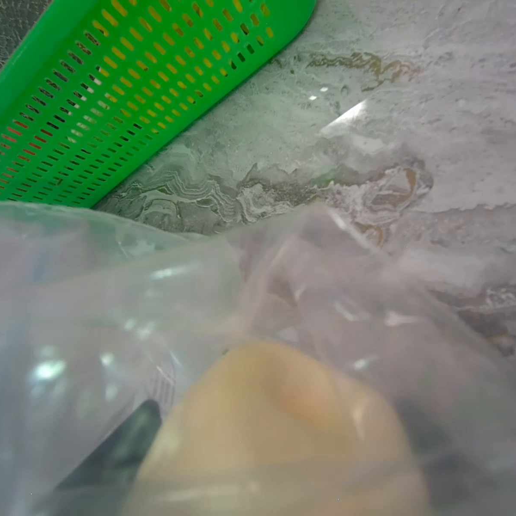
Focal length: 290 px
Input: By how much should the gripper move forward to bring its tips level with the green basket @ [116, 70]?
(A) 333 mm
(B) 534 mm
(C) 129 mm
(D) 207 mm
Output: C
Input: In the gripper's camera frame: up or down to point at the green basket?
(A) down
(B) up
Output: B
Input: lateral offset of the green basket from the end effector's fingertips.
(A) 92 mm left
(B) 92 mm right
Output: A
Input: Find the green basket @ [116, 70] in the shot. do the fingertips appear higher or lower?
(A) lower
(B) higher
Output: A
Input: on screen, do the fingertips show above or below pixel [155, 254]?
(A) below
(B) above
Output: A
